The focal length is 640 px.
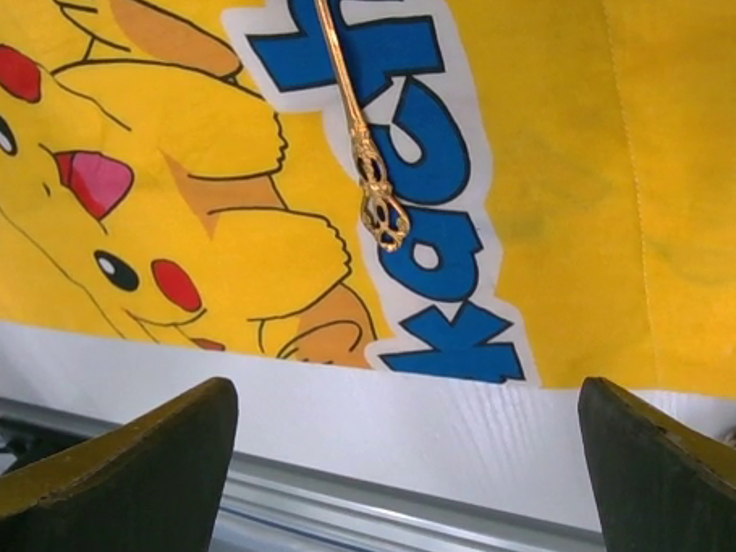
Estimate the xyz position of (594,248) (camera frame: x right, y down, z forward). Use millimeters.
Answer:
(74, -9, 203)

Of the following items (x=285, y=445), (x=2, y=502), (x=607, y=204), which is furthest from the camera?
(x=285, y=445)

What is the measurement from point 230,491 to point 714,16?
18.86 inches

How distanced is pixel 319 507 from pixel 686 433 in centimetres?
39.2

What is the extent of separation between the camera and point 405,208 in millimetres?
233

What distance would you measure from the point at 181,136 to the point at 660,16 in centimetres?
18.6

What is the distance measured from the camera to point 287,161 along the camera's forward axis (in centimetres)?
24.5

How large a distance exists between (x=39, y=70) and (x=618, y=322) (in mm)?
256

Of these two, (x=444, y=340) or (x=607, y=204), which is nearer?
(x=607, y=204)

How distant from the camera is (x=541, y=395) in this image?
264 mm

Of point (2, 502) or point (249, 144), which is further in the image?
point (249, 144)

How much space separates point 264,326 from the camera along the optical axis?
1.078ft

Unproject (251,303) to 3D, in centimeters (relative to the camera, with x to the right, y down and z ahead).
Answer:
(-5.7, 1.4, 32.0)

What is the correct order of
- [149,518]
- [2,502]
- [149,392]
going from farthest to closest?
[149,392]
[149,518]
[2,502]

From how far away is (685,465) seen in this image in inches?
3.45

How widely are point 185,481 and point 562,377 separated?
6.85 inches

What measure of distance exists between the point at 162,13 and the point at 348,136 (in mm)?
77

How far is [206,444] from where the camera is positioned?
12.8 cm

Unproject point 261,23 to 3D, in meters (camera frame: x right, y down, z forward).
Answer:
(-0.034, -0.081, 0.210)

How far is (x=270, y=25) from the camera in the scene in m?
0.21

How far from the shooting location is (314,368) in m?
0.34

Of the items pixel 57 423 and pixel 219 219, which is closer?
pixel 219 219

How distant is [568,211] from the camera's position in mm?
199
